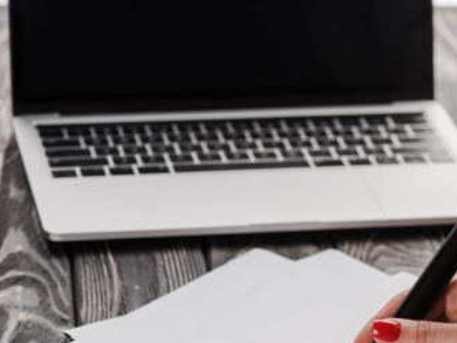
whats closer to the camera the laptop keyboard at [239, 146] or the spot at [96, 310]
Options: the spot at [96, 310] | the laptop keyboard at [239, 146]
the spot at [96, 310]
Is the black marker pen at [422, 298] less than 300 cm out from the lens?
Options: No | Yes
Yes
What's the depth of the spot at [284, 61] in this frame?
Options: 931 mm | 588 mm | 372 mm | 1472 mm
1472 mm
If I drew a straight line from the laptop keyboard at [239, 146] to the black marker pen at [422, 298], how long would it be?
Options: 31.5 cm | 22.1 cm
31.5 cm
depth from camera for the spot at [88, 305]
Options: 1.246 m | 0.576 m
1.246 m
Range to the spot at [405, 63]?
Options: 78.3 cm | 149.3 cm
149.3 cm
